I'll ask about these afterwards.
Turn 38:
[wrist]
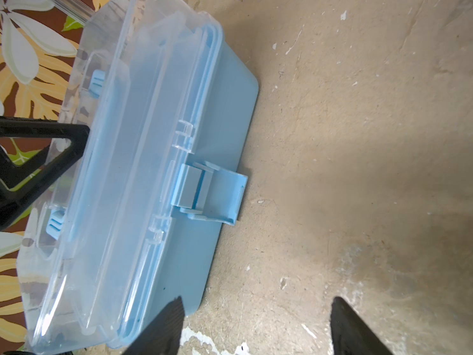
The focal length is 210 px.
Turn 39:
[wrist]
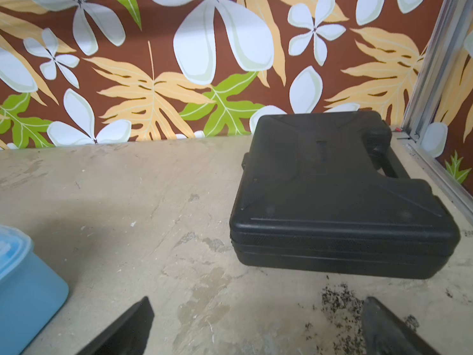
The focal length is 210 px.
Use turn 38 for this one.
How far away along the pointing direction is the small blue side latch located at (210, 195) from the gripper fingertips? 10.7 centimeters
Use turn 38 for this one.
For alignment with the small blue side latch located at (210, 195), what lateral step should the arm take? 4.0 centimeters to the left
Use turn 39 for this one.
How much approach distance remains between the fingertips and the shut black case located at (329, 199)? 11.2 centimeters
